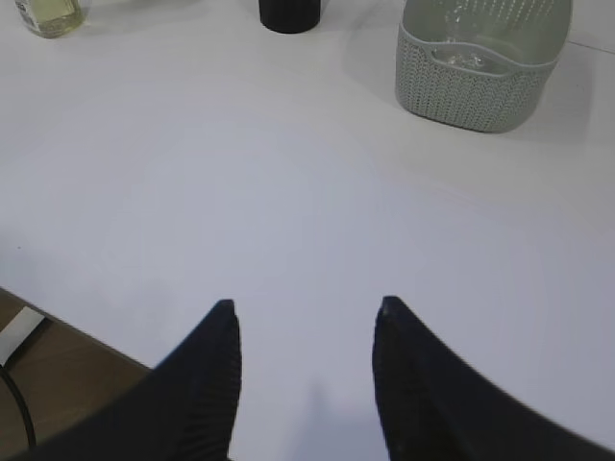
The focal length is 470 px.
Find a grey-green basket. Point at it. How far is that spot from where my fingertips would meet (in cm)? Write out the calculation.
Where the fingertips would meet: at (304, 311), depth ~ 12.1 cm
Grey-green basket: at (476, 86), depth ~ 44.0 cm
Forward = object depth - fingertip depth = 44.0 - 12.1 = 31.9 cm
Right of the fingertips ~ 15.6 cm
Down from the fingertips ~ -14.2 cm
Straight-line distance = sqrt(forward**2 + right**2 + down**2) = sqrt(31.9**2 + 15.6**2 + (-14.2)**2) = 38.2 cm
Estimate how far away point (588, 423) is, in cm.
31.5
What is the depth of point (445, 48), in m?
0.426
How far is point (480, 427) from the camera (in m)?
0.066
